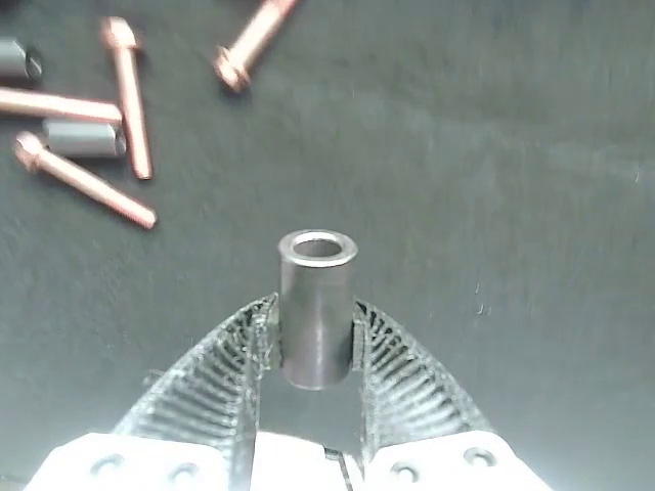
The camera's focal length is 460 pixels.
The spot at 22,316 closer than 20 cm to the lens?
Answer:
no
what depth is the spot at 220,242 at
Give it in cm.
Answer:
26.1
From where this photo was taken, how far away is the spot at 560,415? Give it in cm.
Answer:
27.9
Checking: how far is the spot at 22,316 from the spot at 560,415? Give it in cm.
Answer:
31.6
